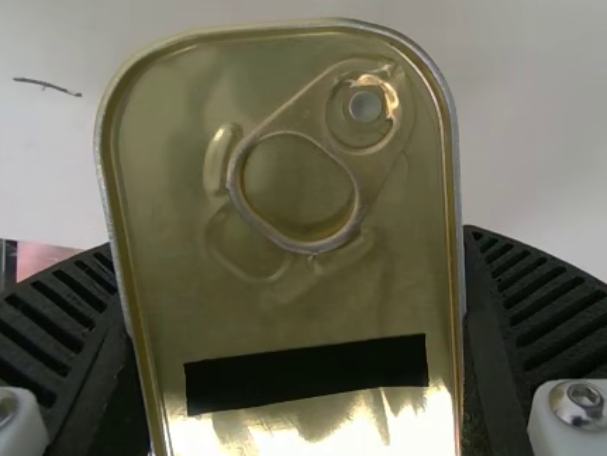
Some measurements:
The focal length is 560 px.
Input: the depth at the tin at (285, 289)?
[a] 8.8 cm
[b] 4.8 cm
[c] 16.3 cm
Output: [a] 8.8 cm
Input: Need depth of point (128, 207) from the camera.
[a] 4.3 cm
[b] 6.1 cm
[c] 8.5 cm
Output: [c] 8.5 cm
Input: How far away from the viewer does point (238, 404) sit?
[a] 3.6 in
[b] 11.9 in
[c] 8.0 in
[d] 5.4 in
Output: [a] 3.6 in
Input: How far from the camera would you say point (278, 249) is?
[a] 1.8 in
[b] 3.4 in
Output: [b] 3.4 in
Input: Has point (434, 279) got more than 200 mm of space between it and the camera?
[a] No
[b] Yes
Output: [a] No
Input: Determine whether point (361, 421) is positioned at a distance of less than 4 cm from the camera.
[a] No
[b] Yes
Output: [a] No
